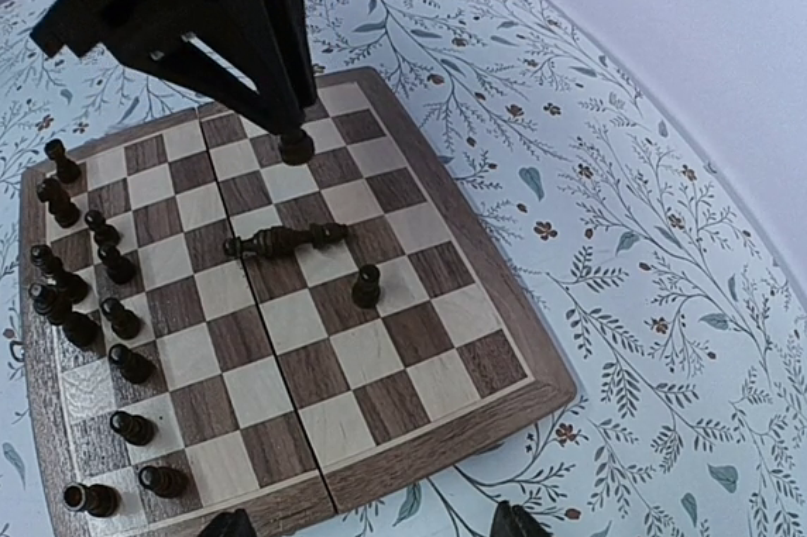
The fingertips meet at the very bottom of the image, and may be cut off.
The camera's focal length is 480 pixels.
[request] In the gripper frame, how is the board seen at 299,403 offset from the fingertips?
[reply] 32mm to the left / 62mm down / 121mm forward
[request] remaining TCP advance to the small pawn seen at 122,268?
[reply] 166mm
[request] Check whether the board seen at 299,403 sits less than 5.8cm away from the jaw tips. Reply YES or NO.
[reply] NO
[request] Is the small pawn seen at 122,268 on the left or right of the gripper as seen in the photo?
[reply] left
